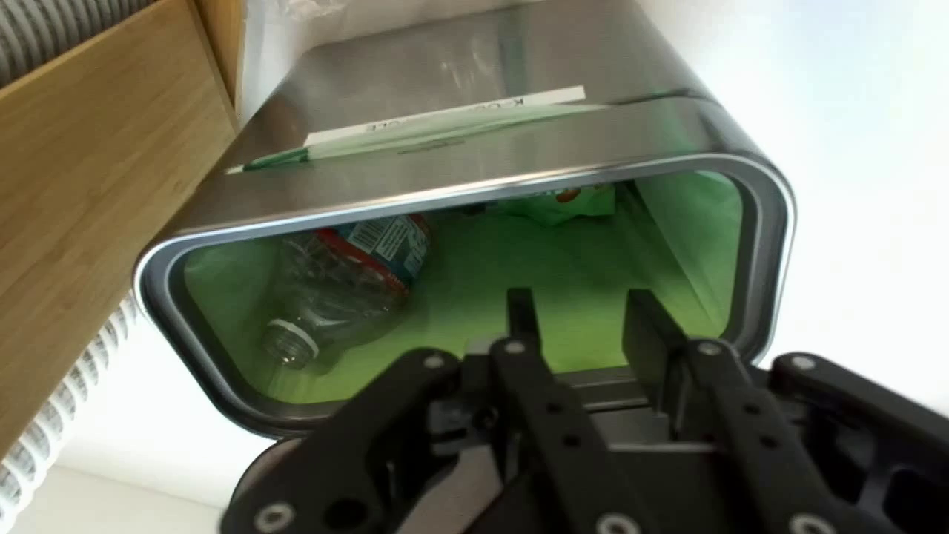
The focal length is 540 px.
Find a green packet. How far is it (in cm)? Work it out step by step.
Pixel: (567, 205)
Opposite edges: (512, 215), (615, 197)
Apparent size = sqrt((615 - 512)^2 + (215 - 197)^2) = 105 px
Physical size: about 6.5 cm
Depth = focal length * physical size / apparent size = 540 * 6.5 / 105 = 33.4 cm
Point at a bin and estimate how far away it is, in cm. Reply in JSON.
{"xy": [520, 152], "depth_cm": 18.9}
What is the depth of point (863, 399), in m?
0.11
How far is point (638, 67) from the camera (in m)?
0.23
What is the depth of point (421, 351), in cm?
12.2
